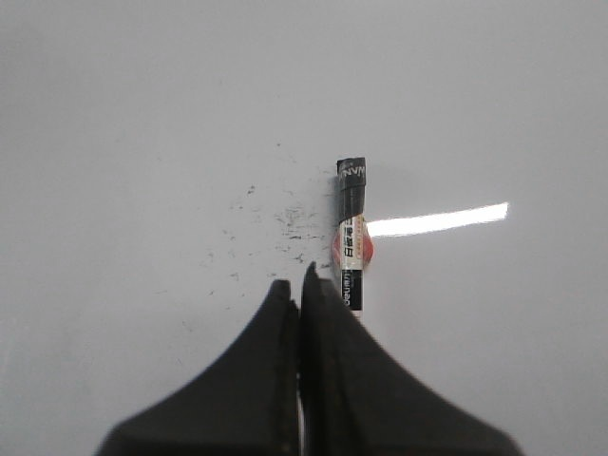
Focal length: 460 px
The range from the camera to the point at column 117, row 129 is 14.5 in.
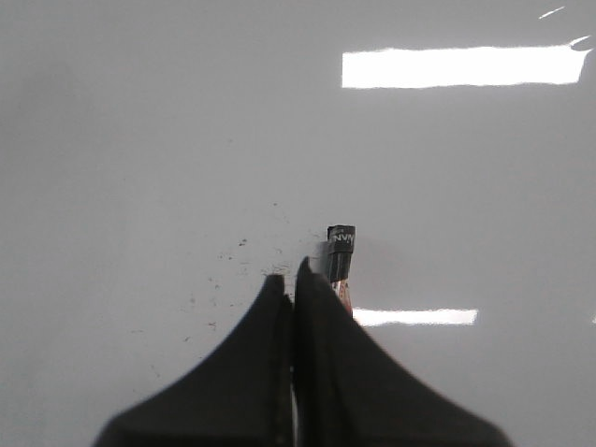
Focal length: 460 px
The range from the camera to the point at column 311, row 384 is 3.4 in.
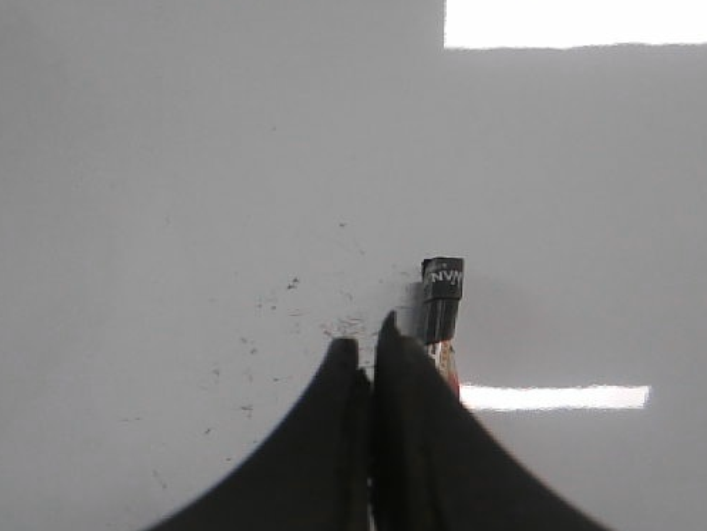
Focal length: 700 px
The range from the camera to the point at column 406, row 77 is 15.6 in.
